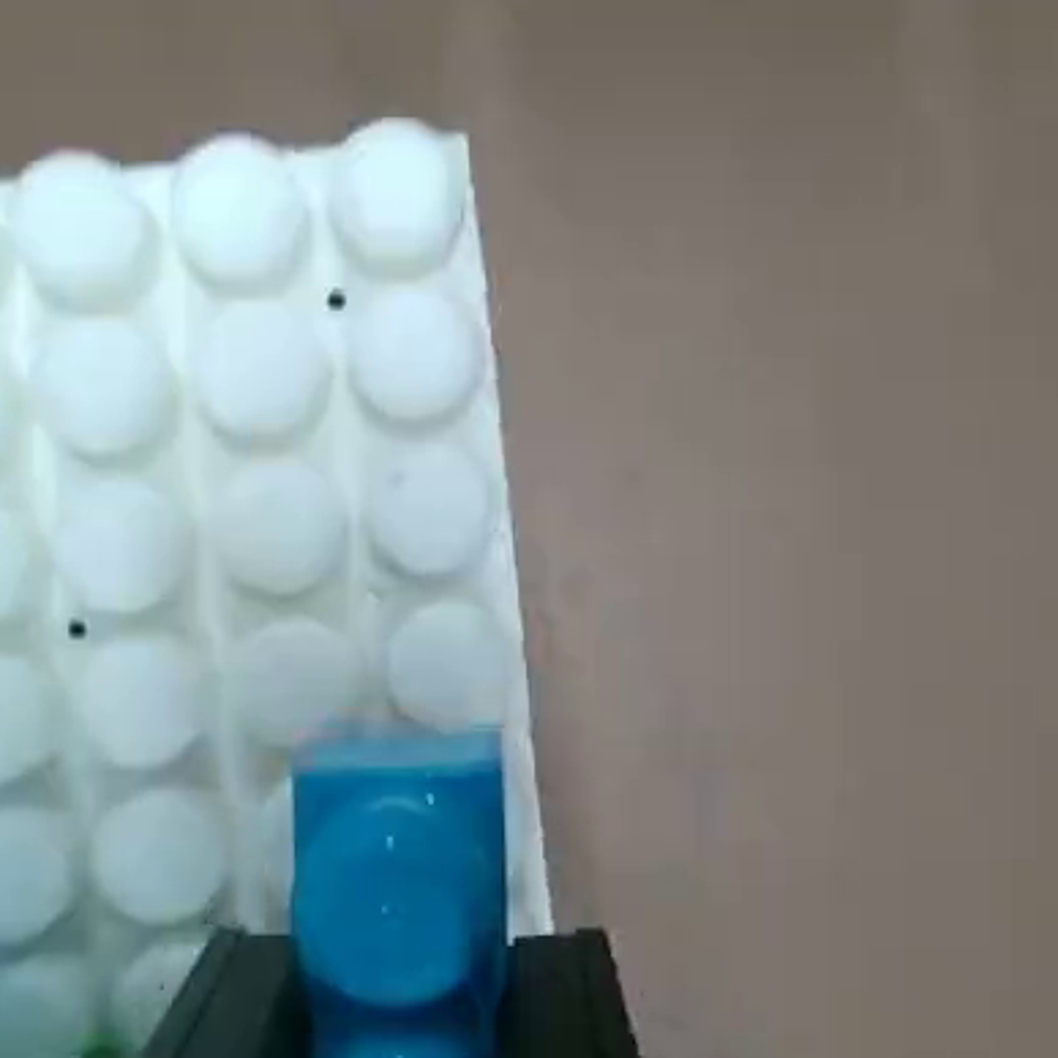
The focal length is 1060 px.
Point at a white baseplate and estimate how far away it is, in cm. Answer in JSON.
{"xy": [66, 489], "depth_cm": 21.5}
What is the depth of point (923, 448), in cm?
24.9
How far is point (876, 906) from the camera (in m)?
0.256
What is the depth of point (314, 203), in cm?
21.1
